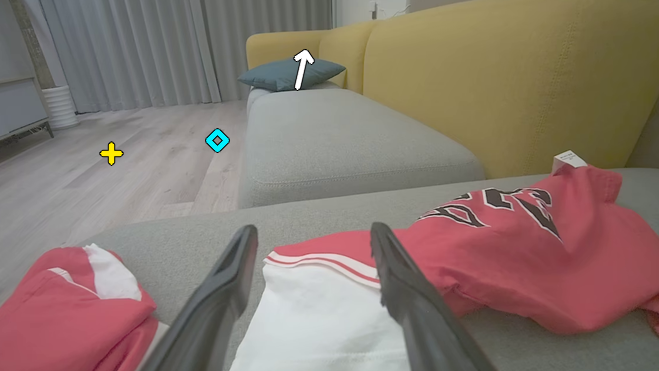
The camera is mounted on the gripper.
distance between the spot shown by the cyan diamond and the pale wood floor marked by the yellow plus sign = 0.69 m
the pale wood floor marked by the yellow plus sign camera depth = 1.83 m
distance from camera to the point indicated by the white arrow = 2.65 m
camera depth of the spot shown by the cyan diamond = 2.03 m
